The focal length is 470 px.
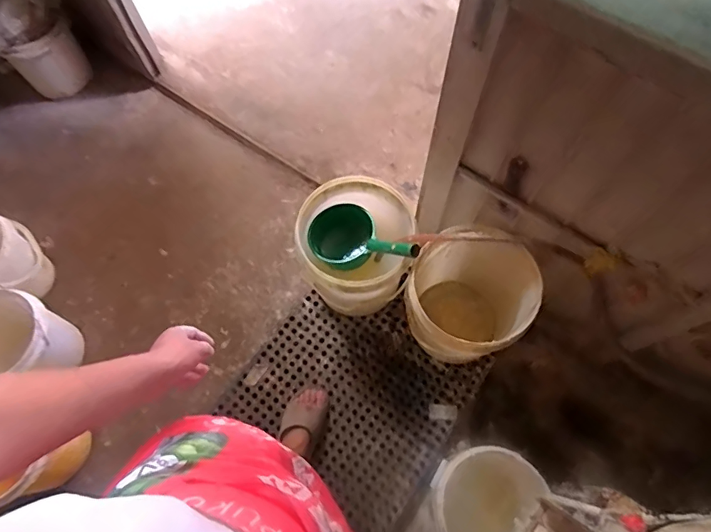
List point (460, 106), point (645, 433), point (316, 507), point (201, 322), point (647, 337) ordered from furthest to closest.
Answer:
point (201, 322)
point (645, 433)
point (647, 337)
point (460, 106)
point (316, 507)

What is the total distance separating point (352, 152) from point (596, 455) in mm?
1354

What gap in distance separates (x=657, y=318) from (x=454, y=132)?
0.623 metres

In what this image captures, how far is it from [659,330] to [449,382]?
0.562m

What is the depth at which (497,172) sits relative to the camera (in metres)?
1.024

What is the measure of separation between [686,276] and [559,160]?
345 mm

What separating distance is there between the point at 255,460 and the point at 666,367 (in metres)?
1.132

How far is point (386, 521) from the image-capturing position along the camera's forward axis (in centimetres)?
121.2

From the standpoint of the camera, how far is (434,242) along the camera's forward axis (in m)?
1.196

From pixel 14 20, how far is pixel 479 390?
1.880 metres

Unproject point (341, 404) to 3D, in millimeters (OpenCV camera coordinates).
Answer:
(-41, 406, 1390)

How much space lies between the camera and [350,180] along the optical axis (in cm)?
127.1

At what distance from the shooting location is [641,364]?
127.6 centimetres

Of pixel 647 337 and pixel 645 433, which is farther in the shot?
pixel 645 433

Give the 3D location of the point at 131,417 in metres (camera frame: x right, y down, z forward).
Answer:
(-0.660, 0.447, 1.390)

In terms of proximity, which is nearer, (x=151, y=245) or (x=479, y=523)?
(x=479, y=523)

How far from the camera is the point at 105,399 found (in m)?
0.492

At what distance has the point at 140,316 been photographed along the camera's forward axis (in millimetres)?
1460

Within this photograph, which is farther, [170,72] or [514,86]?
[170,72]

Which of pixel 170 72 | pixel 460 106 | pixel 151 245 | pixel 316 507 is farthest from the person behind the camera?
pixel 170 72

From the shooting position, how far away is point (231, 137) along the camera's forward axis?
184.6cm

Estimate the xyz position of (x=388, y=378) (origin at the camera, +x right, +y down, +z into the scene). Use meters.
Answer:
(0.098, 0.337, 1.418)

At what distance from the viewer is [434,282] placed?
1.452 m
